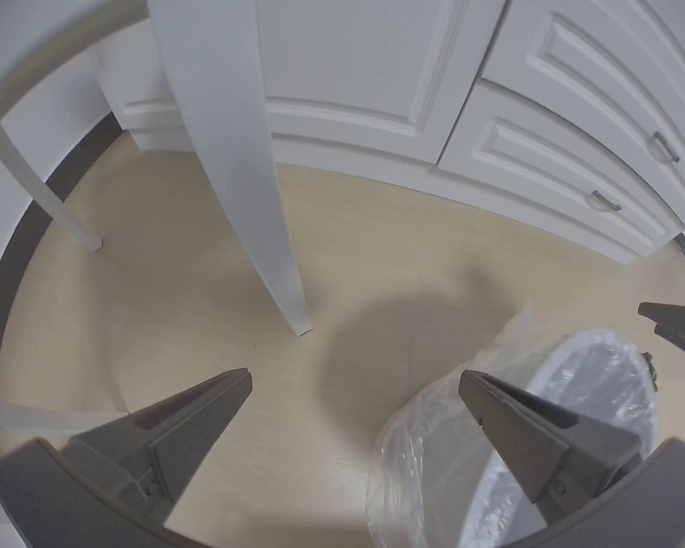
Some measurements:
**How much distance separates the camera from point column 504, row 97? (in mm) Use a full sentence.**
Point column 504, row 97 is at a depth of 238 mm.

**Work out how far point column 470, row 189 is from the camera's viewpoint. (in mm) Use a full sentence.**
Seen from the camera, point column 470, row 189 lies at a depth of 428 mm.

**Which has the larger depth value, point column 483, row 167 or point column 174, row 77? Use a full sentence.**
Between point column 483, row 167 and point column 174, row 77, the greater distance from the camera belongs to point column 483, row 167.

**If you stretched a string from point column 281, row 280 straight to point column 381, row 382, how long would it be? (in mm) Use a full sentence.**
Point column 281, row 280 and point column 381, row 382 are 236 mm apart.

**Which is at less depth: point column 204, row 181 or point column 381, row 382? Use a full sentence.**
Between point column 204, row 181 and point column 381, row 382, the one that comes first in depth is point column 381, row 382.

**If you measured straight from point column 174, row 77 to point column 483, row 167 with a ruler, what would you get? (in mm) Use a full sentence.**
The straight-line distance between point column 174, row 77 and point column 483, row 167 is 471 mm.

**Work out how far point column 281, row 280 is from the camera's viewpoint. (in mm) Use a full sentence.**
The camera sees point column 281, row 280 at a depth of 158 mm.

